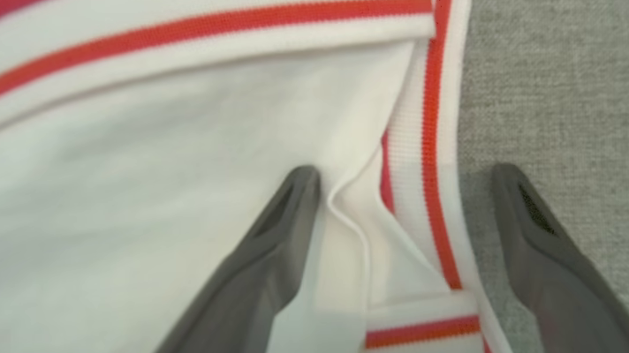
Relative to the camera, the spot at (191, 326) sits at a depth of 71 millimeters.
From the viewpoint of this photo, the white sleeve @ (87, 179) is 105 millimeters away.
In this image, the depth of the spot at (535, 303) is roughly 75 millimeters.
